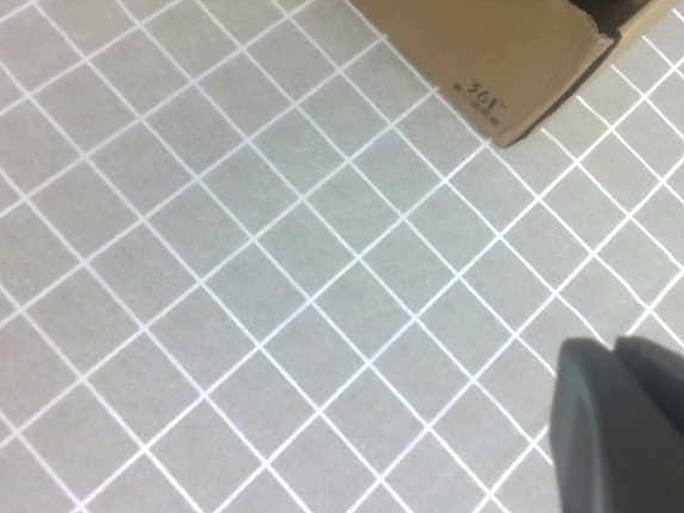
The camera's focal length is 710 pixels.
How much distance separates the camera from the point at 261,343 in centimetres? Reply in plain English.
The point at 261,343 sits about 39.5 centimetres away.
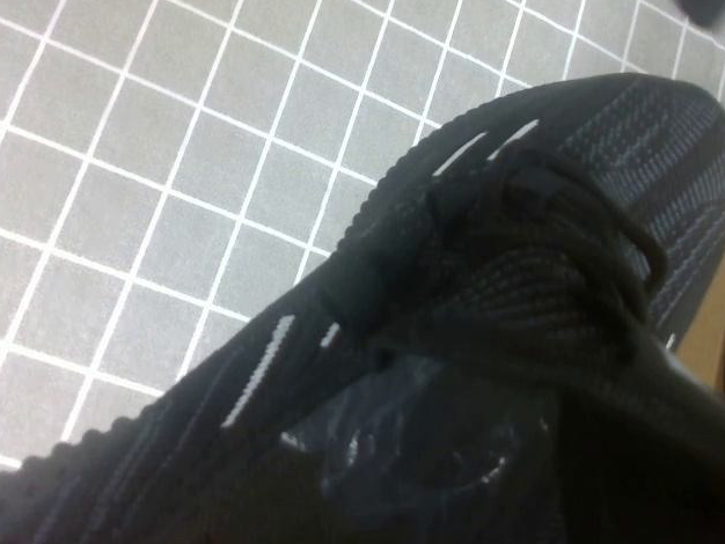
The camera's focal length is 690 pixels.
How much distance separates the camera from the point at 492,29 in centimetres? Reply in plain English.
The point at 492,29 sits about 43.9 centimetres away.
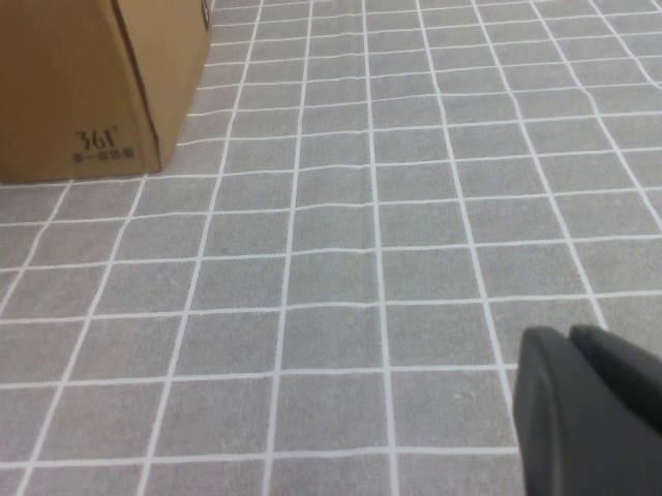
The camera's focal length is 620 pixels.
How much distance separates the camera from the point at 409,364 in centimetres? Reply in plain English.
The point at 409,364 sits about 27.4 centimetres away.
